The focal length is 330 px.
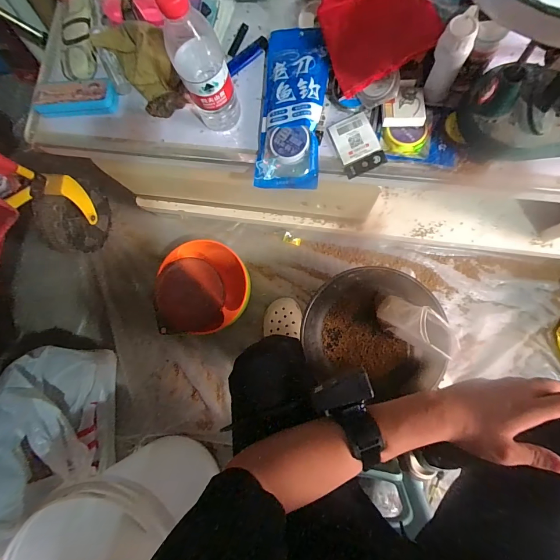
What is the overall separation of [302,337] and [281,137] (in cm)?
46.5

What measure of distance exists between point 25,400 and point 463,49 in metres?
1.094

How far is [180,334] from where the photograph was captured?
934 mm

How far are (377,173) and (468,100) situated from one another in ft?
0.514

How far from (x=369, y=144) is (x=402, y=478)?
71.1 centimetres

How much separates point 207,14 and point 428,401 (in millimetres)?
662

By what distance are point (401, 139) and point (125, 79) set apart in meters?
0.462

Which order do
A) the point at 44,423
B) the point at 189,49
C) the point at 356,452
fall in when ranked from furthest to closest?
the point at 44,423 > the point at 189,49 > the point at 356,452

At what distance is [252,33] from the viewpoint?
54.2 cm

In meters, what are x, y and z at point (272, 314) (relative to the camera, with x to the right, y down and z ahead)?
(-0.021, 0.092, 0.875)

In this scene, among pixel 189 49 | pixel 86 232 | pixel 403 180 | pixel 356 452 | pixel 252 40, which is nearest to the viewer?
pixel 356 452

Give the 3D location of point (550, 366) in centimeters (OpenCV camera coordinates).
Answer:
(66.4, 21.3, 80.2)

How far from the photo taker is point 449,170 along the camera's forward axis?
47.9cm

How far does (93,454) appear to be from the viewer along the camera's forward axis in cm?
81.3

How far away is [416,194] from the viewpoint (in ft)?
2.678

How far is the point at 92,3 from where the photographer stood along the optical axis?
560mm

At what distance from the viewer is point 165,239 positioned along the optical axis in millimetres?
1134

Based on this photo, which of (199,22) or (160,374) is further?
(160,374)

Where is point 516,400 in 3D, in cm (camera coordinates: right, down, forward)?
(25.7, 13.1, 35.5)

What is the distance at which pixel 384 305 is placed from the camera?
2.690 feet

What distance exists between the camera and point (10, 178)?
773 mm

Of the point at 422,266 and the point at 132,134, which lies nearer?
the point at 132,134
